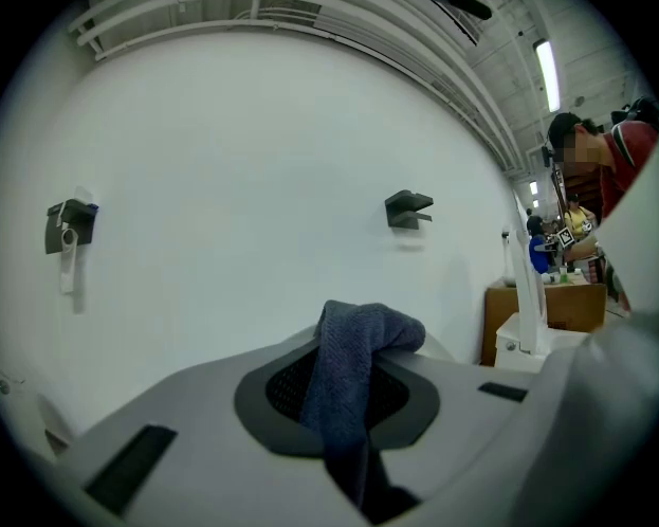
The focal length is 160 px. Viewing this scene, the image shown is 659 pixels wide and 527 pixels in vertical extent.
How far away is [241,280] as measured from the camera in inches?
13.33

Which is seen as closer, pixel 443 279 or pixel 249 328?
pixel 249 328

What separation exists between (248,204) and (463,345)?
116.9cm

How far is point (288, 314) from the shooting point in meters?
0.369

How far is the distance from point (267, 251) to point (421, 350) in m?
0.651

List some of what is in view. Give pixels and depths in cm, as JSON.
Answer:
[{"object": "cloth", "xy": [360, 350], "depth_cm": 7.5}]

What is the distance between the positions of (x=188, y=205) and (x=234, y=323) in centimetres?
30.2

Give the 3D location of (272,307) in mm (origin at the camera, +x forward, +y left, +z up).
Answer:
(357, 134, -103)

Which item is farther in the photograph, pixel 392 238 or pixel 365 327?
pixel 392 238

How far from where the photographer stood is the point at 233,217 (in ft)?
1.123

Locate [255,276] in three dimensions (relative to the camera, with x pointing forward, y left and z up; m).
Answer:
(0.350, 0.171, -0.031)

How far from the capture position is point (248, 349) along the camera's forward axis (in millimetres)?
324

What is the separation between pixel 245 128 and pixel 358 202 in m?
0.421

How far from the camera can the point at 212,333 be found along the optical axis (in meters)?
0.299

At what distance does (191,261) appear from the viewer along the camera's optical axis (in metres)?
0.298

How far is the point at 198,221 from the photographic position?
12.20 inches

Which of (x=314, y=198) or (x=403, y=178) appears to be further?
(x=403, y=178)

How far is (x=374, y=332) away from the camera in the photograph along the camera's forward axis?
0.085 m
